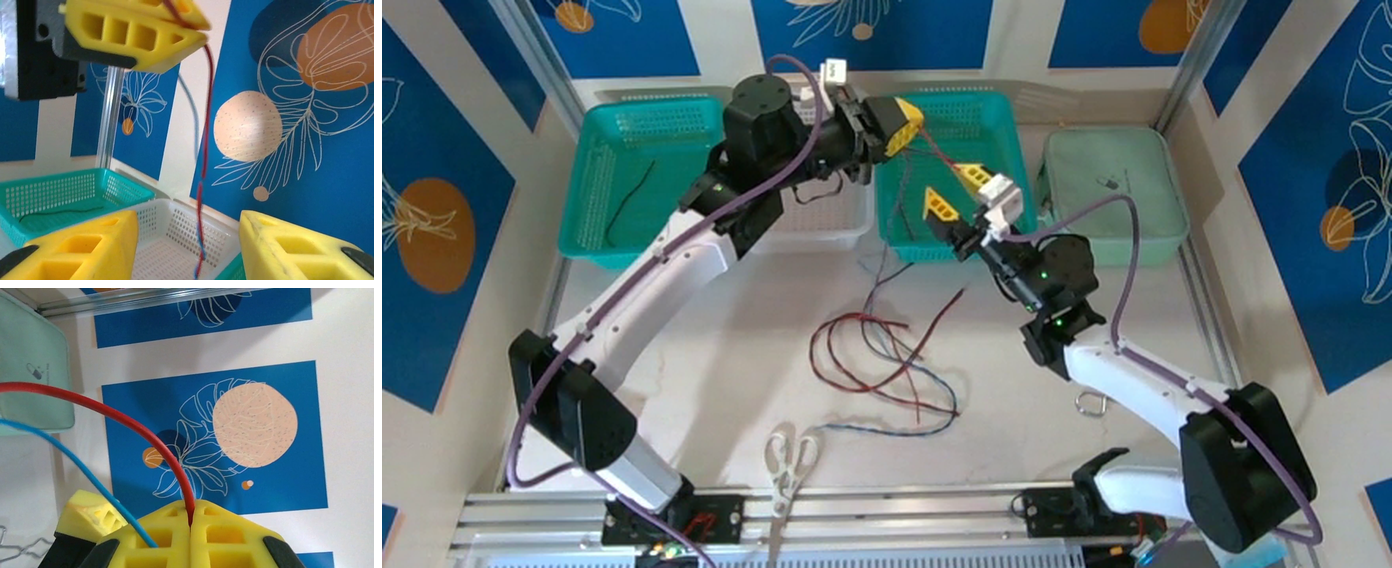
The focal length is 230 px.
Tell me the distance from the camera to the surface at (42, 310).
25.9 in
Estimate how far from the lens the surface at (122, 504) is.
26.9 in
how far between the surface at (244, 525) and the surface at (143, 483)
25.1 in
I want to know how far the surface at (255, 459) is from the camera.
25.7 in
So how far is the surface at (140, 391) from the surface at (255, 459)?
15.1 in
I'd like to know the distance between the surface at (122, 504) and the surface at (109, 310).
22.6 in
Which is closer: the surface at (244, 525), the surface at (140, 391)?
the surface at (244, 525)
